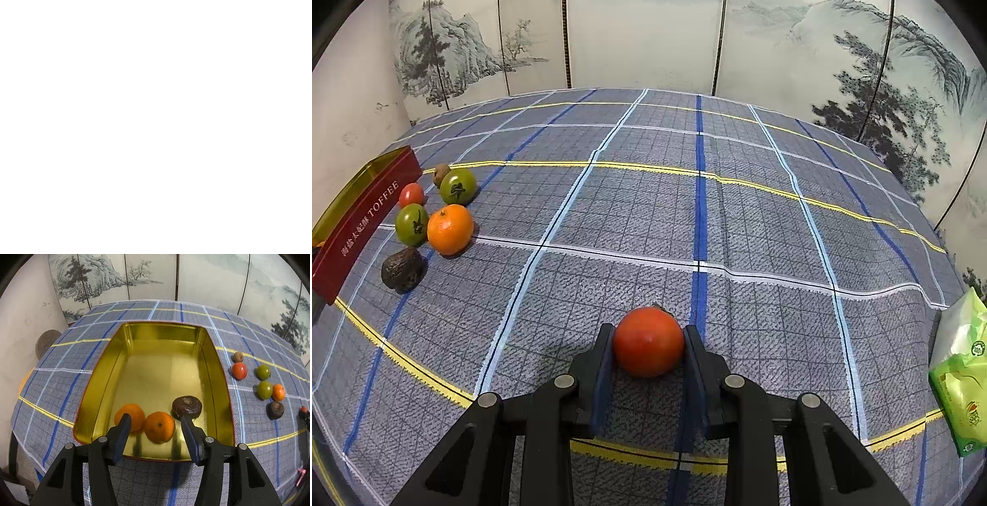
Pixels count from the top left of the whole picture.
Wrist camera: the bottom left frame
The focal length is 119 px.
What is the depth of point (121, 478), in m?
0.113
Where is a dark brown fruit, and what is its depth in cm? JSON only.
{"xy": [187, 407], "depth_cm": 13.8}
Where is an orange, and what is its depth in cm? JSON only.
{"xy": [160, 427], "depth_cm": 12.6}
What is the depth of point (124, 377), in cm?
20.1
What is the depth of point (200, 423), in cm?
15.4
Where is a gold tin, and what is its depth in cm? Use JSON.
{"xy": [219, 370], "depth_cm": 15.4}
